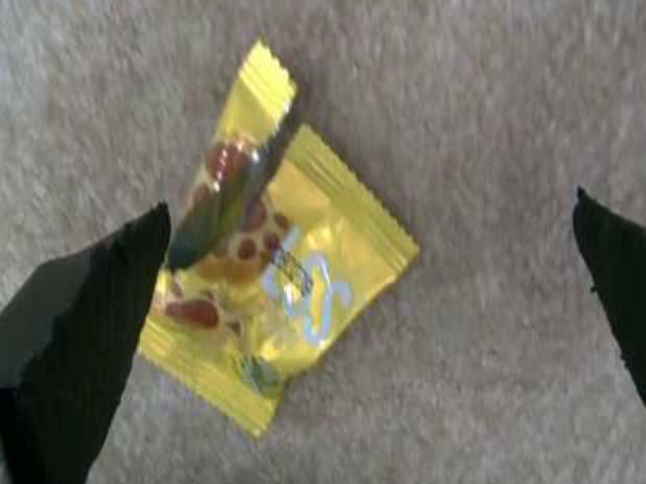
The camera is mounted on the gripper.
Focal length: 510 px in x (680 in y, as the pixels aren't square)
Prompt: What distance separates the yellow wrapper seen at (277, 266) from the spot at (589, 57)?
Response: The estimated distance from the spot at (589, 57) to the yellow wrapper seen at (277, 266) is 85 millimeters.

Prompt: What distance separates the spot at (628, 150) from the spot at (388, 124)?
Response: The estimated distance from the spot at (388, 124) to the spot at (628, 150) is 59 millimeters.

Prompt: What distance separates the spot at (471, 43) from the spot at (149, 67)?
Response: The estimated distance from the spot at (149, 67) to the spot at (471, 43) is 92 millimeters.

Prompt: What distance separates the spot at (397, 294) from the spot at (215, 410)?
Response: The estimated distance from the spot at (215, 410) to the spot at (397, 294) is 79 millimeters.

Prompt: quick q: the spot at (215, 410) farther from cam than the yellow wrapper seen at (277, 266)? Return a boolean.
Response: true

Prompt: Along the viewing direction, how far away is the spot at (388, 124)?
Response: The depth of the spot at (388, 124) is 135 millimeters.

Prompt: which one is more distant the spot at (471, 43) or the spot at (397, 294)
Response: Of the spot at (471, 43) and the spot at (397, 294), the camera is farther from the spot at (397, 294).

